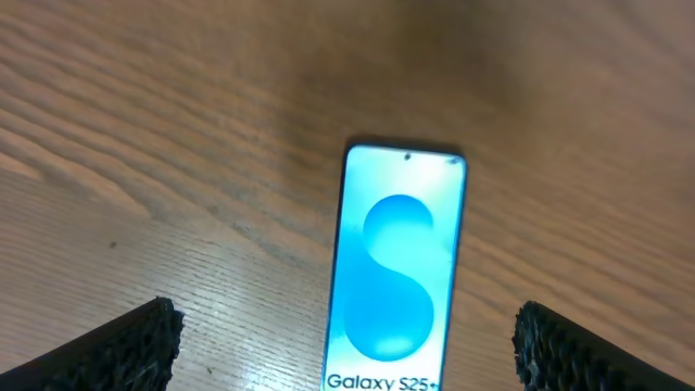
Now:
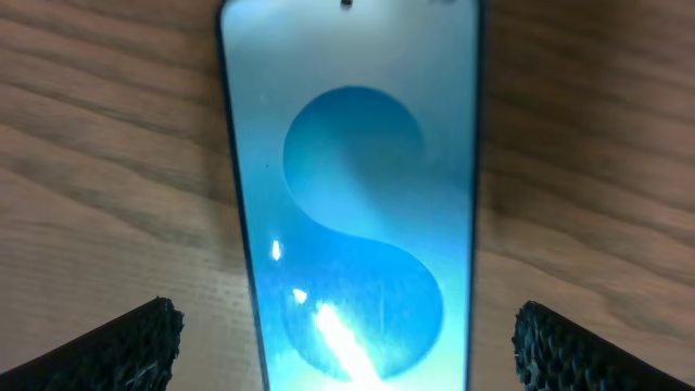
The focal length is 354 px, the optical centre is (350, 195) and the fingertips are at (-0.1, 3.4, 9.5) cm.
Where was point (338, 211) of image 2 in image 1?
[387, 256]
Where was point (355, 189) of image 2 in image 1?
[397, 245]
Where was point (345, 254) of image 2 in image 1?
[386, 280]
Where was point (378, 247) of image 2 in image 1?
[403, 278]
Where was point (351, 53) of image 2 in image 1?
[406, 179]
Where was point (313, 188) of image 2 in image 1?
[376, 242]
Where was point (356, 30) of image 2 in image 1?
[410, 170]
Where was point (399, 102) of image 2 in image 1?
[424, 205]
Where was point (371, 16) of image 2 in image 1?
[418, 164]
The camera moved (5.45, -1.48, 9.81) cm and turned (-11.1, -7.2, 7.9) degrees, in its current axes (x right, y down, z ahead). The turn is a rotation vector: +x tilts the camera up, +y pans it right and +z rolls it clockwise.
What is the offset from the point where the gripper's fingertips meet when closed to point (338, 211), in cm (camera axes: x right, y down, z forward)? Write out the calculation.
In image 1: (387, 256)
Lens distortion: small
Corrected for the turn = (387, 256) rotated by (11.1, 7.2, -7.9) degrees = (435, 179)
Disparity in x = 435 − 338 = 97 px
Pixels from centre = 435 − 350 = 85 px
Depth = (focal length × move right − pixels from centre × move ahead) ÷ disparity = (354 × 5.45 − 85 × 9.81) ÷ 97 = (1929.3 − 833.85) ÷ 97 = 1095.45 ÷ 97 = 11.3 cm
Right of the camera = (x − centre x) × depth ÷ focal length = (338 − 350) × 11.3 ÷ 354 = -0.4 cm
Down from the camera = (y − centre y) × depth ÷ focal length = (211 − 195) × 11.3 ÷ 354 = 0.5 cm
Offset = (right, down, depth) − fingertips = (-0.4, 0.5, 11.3) − (-0.1, 3.4, 9.5) = (-0.3, -2.9, 1.8) cm
Between the fingers? no
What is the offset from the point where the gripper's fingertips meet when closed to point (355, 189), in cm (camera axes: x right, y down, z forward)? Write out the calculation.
In image 1: (397, 245)
Lens distortion: small
Corrected for the turn = (397, 245) rotated by (11.1, 7.2, -7.9) degrees = (445, 166)
Disparity in x = 445 − 355 = 90 px
Pixels from centre = 445 − 350 = 95 px
Depth = (focal length × move right − pixels from centre × move ahead) ÷ disparity = (354 × 5.45 − 95 × 9.81) ÷ 90 = (1929.3 − 931.95) ÷ 90 = 997.35 ÷ 90 = 11.1 cm
Right of the camera = (x − centre x) × depth ÷ focal length = (355 − 350) × 11.1 ÷ 354 = 0.2 cm
Down from the camera = (y − centre y) × depth ÷ focal length = (189 − 195) × 11.1 ÷ 354 = -0.2 cm
Offset = (right, down, depth) − fingertips = (0.2, -0.2, 11.1) − (-0.1, 3.4, 9.5) = (0.3, -3.6, 1.6) cm
Between the fingers? no
